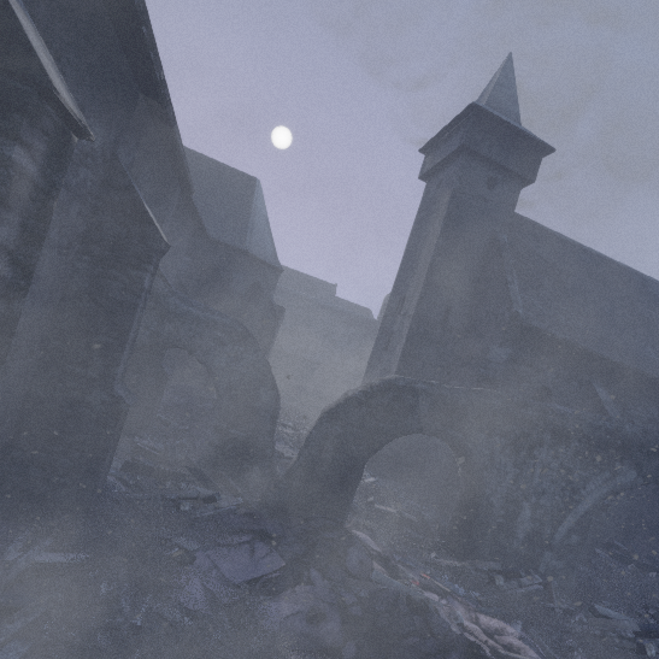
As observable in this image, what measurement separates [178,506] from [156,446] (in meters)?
2.55

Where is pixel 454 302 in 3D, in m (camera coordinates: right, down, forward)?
(5.20, -1.09, 15.86)

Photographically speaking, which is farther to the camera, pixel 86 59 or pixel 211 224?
pixel 211 224

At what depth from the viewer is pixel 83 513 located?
6307 mm

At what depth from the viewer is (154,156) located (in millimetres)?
8153

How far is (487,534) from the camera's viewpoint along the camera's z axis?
910 cm

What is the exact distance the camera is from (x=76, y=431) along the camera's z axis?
6261 millimetres

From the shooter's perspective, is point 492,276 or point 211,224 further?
point 211,224

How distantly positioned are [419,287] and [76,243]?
12.3 meters

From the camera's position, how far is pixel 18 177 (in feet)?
7.84

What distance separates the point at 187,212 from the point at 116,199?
884cm

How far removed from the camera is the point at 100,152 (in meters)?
5.85

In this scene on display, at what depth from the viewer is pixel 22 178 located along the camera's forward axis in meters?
2.42

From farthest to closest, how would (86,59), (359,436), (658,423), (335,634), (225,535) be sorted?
1. (658,423)
2. (359,436)
3. (225,535)
4. (335,634)
5. (86,59)

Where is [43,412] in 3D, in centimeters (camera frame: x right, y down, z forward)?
(-449, 131, 615)

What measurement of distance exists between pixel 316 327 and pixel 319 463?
2990cm

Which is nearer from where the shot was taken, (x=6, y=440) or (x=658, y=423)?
(x=6, y=440)

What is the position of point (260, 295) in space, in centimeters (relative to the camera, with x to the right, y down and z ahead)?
(-373, -183, 2117)

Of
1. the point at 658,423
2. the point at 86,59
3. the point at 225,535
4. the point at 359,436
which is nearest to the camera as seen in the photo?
the point at 86,59

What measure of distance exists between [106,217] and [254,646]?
21.0 ft

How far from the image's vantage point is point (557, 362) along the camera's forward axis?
558 inches

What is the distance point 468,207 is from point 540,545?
12.3 m

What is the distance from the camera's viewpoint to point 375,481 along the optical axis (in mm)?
13810
